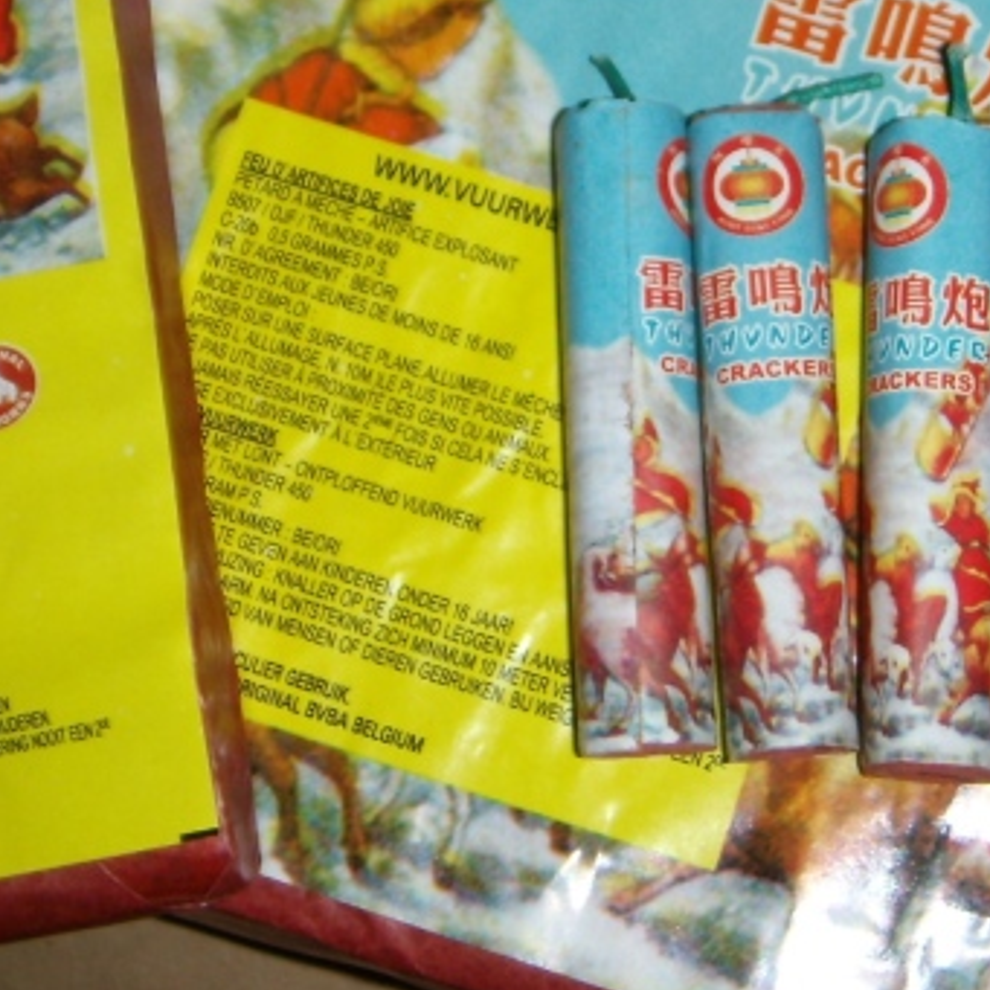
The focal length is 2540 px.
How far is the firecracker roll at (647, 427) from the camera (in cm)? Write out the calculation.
Edge pixels: (618, 101), (647, 753)
Actual size: about 8.6 cm
Size in the image = sqrt((647 - 618)^2 + (753 - 101)^2) = 653 px
Depth = focal length * actual size / size in the image = 2540 * 8.6 / 653 = 33.5 cm
